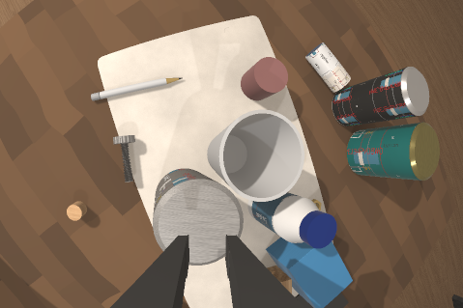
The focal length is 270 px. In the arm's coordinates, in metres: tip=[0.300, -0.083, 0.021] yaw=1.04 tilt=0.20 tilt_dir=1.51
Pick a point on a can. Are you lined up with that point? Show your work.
Can: pixel (195, 214)
Where the gripper would land: (198, 231)
Gap right in the image ≈ -0.003 m
Gap up in the image ≈ 0.012 m
Image right, in the arm's axes = (cos(yaw), sin(yaw)) = (cos(1.04), sin(1.04)) = (0.506, 0.862)
Image up, in the arm's axes = (-sin(yaw), cos(yaw)) = (-0.862, 0.506)
Move = gap right × image right + gap up × image up = -0.003 × (0.506, 0.862) + 0.012 × (-0.862, 0.506) = (-0.012, 0.003) m
New position = tip + move = (0.300, -0.083) + (-0.012, 0.003) = (0.288, -0.080) m
Distance to move = √((-0.012)² + 0.003²) = 0.012 m
Lined up (within 0.02 m)? 0.012 < 0.02, so yes
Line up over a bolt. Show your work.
Bolt: pixel (125, 150)
Where the gripper would land: (198, 231)
Gap right in the image ≈ -0.064 m
Gap up in the image ≈ 0.058 m
Image right, in the arm's axes = (cos(yaw), sin(yaw)) = (cos(1.04), sin(1.04)) = (0.506, 0.862)
Image up, in the arm's axes = (-sin(yaw), cos(yaw)) = (-0.862, 0.506)
Move = gap right × image right + gap up × image up = -0.064 × (0.506, 0.862) + 0.058 × (-0.862, 0.506) = (-0.082, -0.026) m
New position = tip + move = (0.300, -0.083) + (-0.082, -0.026) = (0.218, -0.109) m
Distance to move = √((-0.082)² + (-0.026)²) = 0.086 m
Lined up before moving (within 0.02 m)? 0.086 ≥ 0.02, so no
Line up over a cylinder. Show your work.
Cylinder: pixel (76, 210)
Where the gripper would land: (198, 231)
Gap right in the image ≈ -0.119 m
Gap up in the image ≈ -0.010 m (measured in the arm's xy plane; from this camera angle, the point appears above the landing spot)
Image right, in the arm's axes = (cos(yaw), sin(yaw)) = (cos(1.04), sin(1.04)) = (0.506, 0.862)
Image up, in the arm's axes = (-sin(yaw), cos(yaw)) = (-0.862, 0.506)
Move = gap right × image right + gap up × image up = -0.119 × (0.506, 0.862) + (-0.010) × (-0.862, 0.506) = (-0.052, -0.108) m
New position = tip + move = (0.300, -0.083) + (-0.052, -0.108) = (0.248, -0.191) m
Distance to move = √((-0.052)² + (-0.108)²) = 0.120 m
Lined up before moving (within 0.02 m)? 0.120 ≥ 0.02, so no
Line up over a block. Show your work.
Block: pixel (311, 270)
Where the gripper would land: (198, 231)
Gap right in the image ≈ 0.132 m
Gap up in the image ≈ -0.078 m
Image right, in the arm's axes = (cos(yaw), sin(yaw)) = (cos(1.04), sin(1.04)) = (0.506, 0.862)
Image up, in the arm's axes = (-sin(yaw), cos(yaw)) = (-0.862, 0.506)
Move = gap right × image right + gap up × image up = 0.132 × (0.506, 0.862) + (-0.078) × (-0.862, 0.506) = (0.134, 0.074) m
New position = tip + move = (0.300, -0.083) + (0.134, 0.074) = (0.434, -0.009) m
Distance to move = √(0.134² + 0.074²) = 0.153 m
Lined up before moving (within 0.02 m)? 0.153 ≥ 0.02, so no
